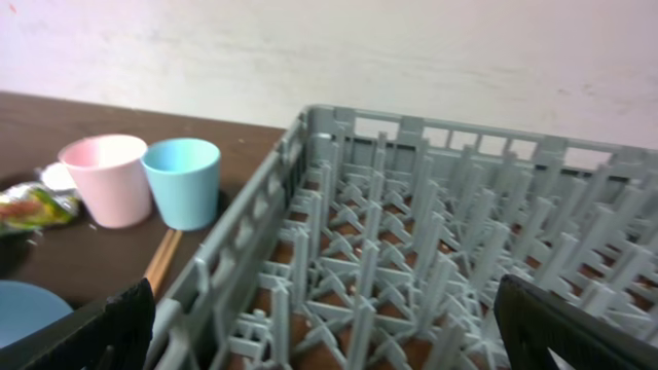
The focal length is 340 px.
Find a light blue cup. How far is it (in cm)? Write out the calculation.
Position in the image: (179, 159)
Opposite edges: (181, 138), (181, 229)
Size in the image = 229 - 138 = 91 px
Physical size ≈ 10.2 cm
Depth = focal length · physical size / size in the image = 340 · 10.2 / 91 = 38.1 cm
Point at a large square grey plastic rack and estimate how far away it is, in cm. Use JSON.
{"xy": [373, 231], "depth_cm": 36.1}
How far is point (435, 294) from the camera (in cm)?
25.2
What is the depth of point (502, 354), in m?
0.086
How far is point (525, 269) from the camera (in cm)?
34.0
